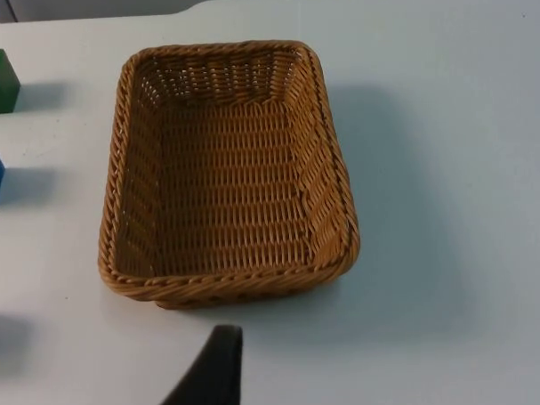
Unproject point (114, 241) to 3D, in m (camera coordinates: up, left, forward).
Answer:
(-0.031, 0.123, 0.426)

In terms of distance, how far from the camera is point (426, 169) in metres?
0.557

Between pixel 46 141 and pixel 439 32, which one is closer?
pixel 46 141

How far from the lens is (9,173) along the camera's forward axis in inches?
22.06

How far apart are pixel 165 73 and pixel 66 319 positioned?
28.0 centimetres

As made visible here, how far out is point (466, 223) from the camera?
1.680ft

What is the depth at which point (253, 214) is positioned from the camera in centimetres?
51.9

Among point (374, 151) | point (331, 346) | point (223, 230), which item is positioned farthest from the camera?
point (374, 151)

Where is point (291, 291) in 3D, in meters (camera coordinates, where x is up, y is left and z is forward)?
(-0.075, -0.018, 0.454)

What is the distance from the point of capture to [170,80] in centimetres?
59.7

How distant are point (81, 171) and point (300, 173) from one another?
8.87 inches

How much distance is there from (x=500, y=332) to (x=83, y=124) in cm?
46.8

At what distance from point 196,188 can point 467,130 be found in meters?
0.297

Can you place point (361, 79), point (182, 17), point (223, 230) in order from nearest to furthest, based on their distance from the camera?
point (223, 230) < point (361, 79) < point (182, 17)

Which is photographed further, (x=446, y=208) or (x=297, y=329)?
(x=446, y=208)

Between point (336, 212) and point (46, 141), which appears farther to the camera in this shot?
point (46, 141)

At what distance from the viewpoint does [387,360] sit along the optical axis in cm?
42.7

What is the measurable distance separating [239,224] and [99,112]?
23.2cm

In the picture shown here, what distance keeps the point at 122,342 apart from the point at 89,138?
251mm

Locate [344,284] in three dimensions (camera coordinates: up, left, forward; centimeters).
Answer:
(-7.2, -6.5, 47.2)

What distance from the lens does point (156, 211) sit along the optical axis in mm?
517

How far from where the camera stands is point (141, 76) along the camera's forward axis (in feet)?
1.882

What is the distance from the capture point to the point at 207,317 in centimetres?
45.3
